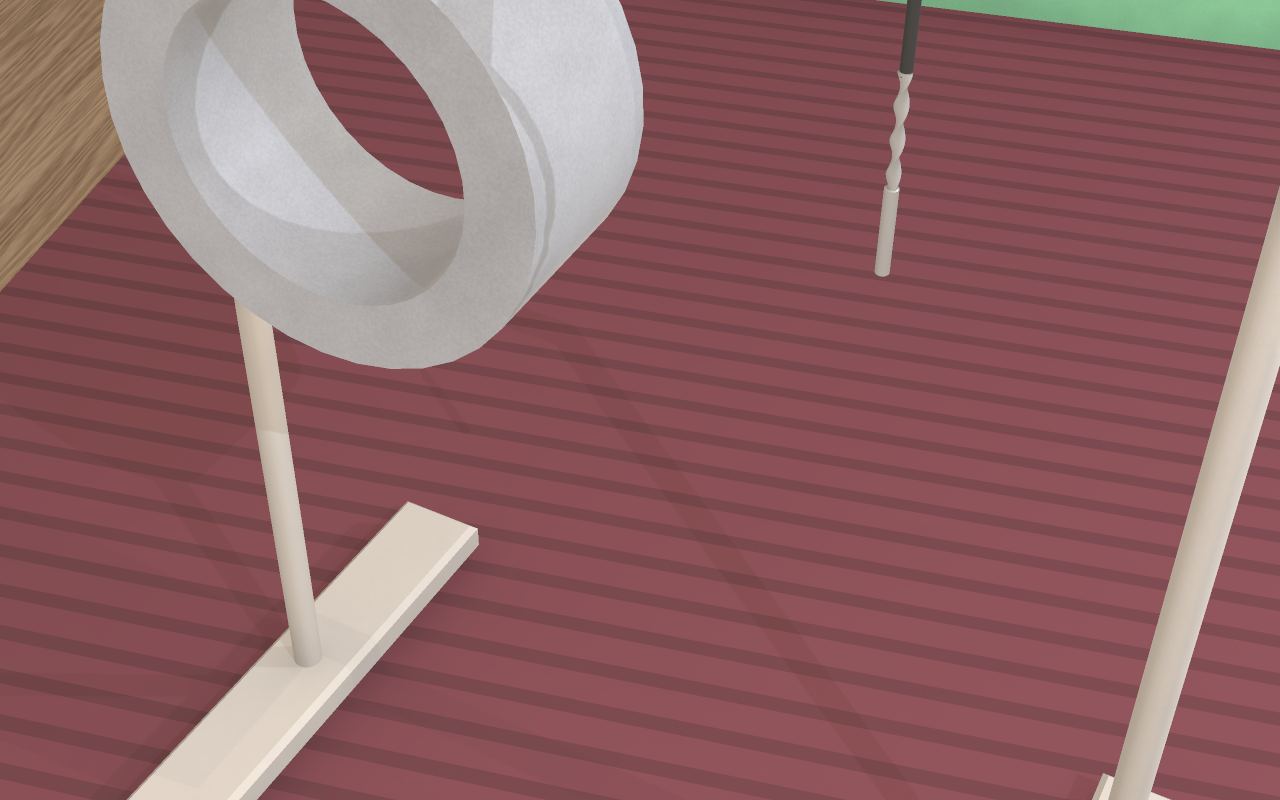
From the surface at (643, 372) to the surface at (385, 480) it is 11.8 cm.
Looking through the camera, the surface at (643, 372) is about 72.5 cm away.
The depth of the surface at (385, 480) exceeds that of the surface at (176, 6) by 30.4 cm.
The picture puts the surface at (98, 560) at a depth of 63.9 cm.
The surface at (230, 737) lies at a distance from the surface at (357, 498) of about 12.9 cm.
Taking the surface at (230, 737) as the reference, the surface at (1096, 554) is farther away by 8.8 cm.
As far as I can tell, the surface at (357, 498) is 66.6 cm from the camera.
